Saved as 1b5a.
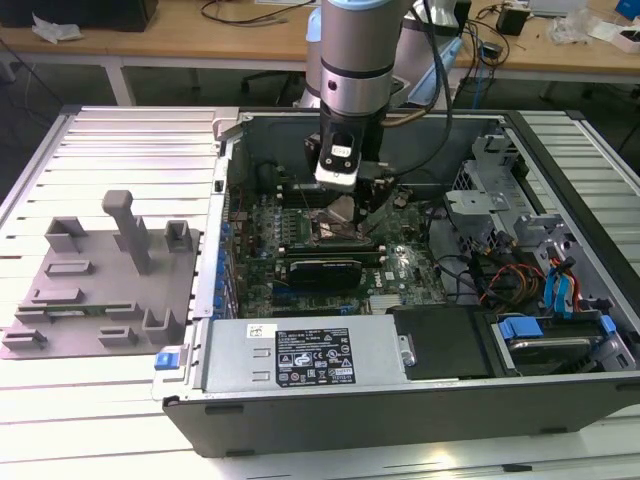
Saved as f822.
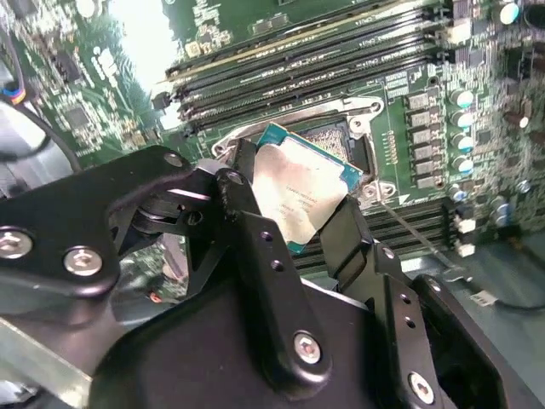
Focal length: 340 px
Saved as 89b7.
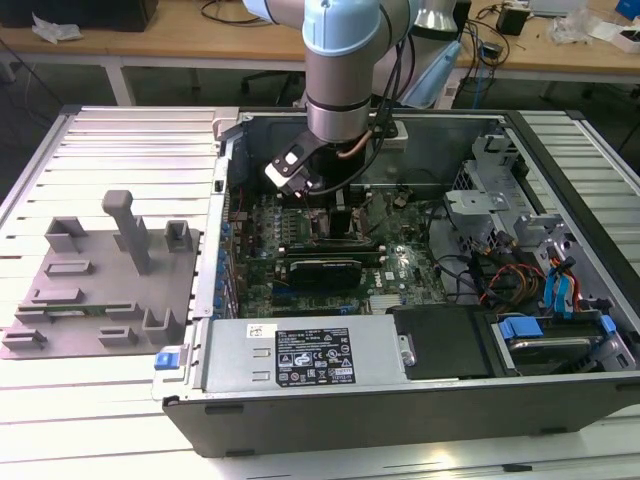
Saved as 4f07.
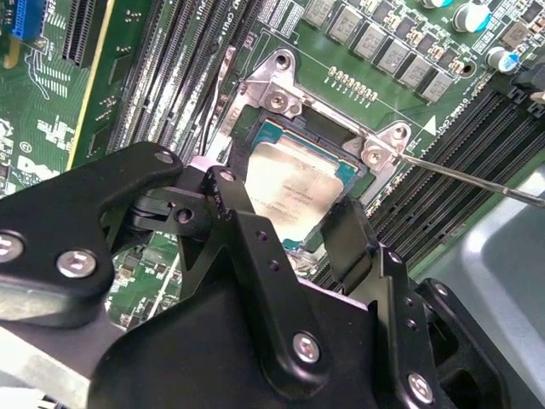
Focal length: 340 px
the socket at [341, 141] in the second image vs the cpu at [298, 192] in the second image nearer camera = The cpu
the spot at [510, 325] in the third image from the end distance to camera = 19.0 cm
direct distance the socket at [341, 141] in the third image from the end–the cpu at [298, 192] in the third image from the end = 6.8 cm
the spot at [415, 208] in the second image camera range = 22.2 cm
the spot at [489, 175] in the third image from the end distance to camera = 21.1 cm
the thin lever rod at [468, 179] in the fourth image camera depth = 10.6 cm
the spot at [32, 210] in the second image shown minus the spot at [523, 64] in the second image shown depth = -10.4 cm
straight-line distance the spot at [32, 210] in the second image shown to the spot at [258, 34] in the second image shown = 14.5 cm
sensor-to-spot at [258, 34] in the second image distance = 17.3 cm
